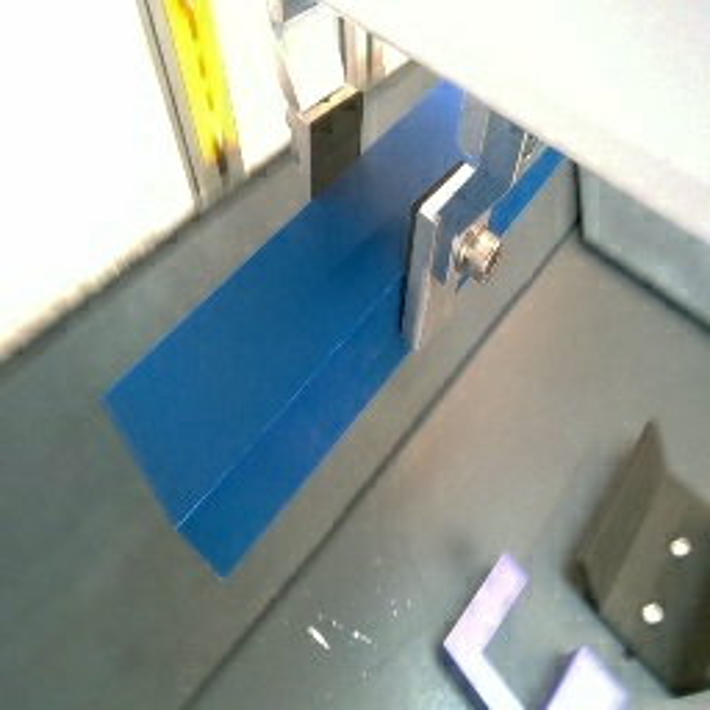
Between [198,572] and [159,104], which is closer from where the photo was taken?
[198,572]

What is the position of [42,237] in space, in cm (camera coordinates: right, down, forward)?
(-23.3, -7.0, 33.0)

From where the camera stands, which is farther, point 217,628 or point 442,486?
point 442,486

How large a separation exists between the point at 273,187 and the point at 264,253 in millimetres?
207

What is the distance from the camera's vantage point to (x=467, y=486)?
1.209 ft

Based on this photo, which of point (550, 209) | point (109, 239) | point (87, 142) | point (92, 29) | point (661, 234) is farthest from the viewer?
point (550, 209)

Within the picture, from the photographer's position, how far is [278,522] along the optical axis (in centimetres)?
32.6

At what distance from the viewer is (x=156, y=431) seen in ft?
0.387

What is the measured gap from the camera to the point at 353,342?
5.23 inches

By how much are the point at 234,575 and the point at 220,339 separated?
0.222 m

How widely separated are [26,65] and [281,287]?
265mm

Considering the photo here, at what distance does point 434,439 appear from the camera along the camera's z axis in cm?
39.0

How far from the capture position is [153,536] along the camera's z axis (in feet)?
0.940

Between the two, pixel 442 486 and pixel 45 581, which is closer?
pixel 45 581

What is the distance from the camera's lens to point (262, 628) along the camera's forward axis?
0.322 metres

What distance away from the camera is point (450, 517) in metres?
0.357

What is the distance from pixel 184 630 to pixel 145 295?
0.568 feet

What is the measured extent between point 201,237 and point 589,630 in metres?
0.355

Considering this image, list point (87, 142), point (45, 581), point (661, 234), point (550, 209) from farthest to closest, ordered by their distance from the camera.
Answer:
point (550, 209) → point (661, 234) → point (87, 142) → point (45, 581)

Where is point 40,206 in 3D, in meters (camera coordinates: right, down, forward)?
(-0.227, -0.084, 0.319)

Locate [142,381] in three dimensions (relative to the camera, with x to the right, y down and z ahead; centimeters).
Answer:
(-5.9, 0.5, 12.5)

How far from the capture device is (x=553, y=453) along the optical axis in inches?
14.96

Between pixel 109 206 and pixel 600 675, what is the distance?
43.8 cm
